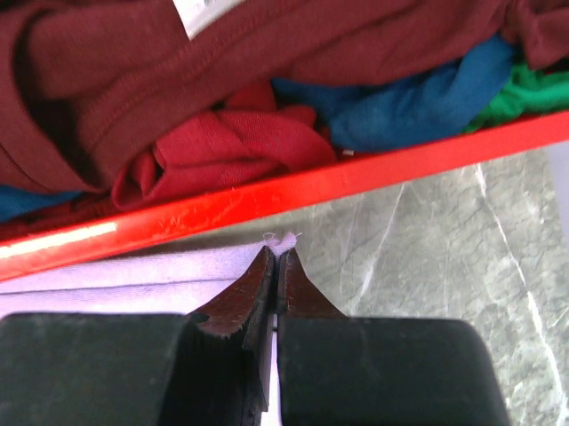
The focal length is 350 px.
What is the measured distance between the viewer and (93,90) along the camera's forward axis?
0.420 ft

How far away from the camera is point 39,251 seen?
12.0 centimetres

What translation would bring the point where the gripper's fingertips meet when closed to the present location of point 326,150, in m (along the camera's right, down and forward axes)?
(0.021, -0.045, 0.005)

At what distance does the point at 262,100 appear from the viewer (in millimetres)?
151

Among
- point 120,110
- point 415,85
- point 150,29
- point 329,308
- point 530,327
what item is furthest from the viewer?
point 530,327

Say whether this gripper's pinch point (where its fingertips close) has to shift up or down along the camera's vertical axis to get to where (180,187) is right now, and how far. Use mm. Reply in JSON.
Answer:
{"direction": "up", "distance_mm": 28}

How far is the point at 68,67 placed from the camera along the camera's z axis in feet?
0.377

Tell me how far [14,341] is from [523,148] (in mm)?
186

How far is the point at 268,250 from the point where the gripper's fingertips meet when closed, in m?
0.014

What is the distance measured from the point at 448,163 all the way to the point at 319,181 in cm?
5.8

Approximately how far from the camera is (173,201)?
0.429 ft

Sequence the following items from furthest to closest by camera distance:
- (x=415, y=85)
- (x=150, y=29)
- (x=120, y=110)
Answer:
1. (x=415, y=85)
2. (x=120, y=110)
3. (x=150, y=29)

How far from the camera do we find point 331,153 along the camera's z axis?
157 mm

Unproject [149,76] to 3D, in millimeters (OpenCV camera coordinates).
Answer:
(-49, -47, 120)

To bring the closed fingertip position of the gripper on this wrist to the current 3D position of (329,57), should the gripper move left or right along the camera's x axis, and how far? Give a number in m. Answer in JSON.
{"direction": "right", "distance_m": 0.020}

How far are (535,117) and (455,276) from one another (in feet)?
0.385

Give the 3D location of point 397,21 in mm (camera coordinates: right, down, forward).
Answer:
(42, -74, 135)

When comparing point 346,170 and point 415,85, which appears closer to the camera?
point 346,170

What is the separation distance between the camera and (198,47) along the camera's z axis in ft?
0.371

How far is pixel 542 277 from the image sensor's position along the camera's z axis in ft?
0.832

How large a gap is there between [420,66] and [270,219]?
11.6 cm

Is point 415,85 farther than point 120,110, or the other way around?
point 415,85

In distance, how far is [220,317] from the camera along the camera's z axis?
0.249 ft

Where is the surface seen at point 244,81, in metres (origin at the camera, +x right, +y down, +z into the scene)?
(-0.017, -0.047, 0.126)

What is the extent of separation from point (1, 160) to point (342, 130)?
0.471 ft

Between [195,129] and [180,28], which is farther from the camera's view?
[195,129]

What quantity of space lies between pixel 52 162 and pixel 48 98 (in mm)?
24
